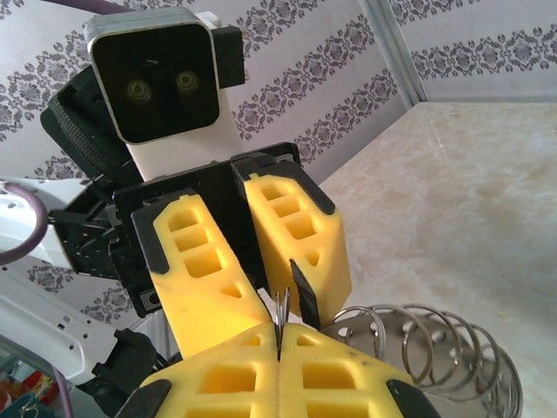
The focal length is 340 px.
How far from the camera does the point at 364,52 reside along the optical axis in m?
0.777

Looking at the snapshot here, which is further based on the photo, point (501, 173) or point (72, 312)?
point (501, 173)

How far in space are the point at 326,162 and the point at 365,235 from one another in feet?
1.027

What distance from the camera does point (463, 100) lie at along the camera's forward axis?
0.740 meters

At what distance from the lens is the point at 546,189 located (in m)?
0.421

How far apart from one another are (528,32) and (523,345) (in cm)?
49.6

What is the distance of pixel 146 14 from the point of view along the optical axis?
0.422 feet

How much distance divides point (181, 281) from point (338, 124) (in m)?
0.762

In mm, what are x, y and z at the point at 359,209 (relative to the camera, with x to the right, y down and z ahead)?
(145, -6, 619)

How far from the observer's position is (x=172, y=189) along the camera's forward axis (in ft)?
0.480

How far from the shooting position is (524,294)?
343 mm

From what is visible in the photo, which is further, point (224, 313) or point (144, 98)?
point (144, 98)

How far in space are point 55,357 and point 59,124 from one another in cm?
30.9

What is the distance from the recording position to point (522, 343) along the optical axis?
1.022 feet

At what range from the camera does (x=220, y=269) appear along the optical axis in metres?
0.111

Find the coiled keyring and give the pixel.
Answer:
(424, 347)

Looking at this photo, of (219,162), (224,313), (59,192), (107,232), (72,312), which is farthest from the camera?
(72,312)

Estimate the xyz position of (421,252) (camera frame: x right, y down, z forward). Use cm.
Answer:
(19.3, 5.3, 46.1)
